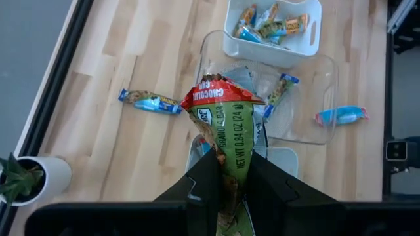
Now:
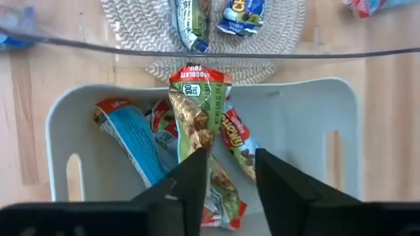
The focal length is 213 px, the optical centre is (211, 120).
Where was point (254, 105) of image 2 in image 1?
hidden
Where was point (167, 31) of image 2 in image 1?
hidden
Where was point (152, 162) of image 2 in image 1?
hidden
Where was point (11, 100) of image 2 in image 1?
[165, 132]
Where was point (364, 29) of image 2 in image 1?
[326, 132]
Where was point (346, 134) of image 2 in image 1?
[294, 173]
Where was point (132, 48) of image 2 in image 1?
hidden
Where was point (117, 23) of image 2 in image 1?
hidden
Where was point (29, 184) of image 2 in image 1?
[161, 166]
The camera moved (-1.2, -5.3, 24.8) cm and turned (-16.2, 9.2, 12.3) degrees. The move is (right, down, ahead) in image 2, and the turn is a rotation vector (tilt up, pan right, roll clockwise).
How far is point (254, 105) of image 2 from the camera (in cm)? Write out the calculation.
Match in image 1: hidden, so can't triangulate
Depth by eye ≈ 21.0 cm
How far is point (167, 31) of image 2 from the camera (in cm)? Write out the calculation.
Match in image 1: hidden, so can't triangulate
Depth by eye ≈ 18.4 cm
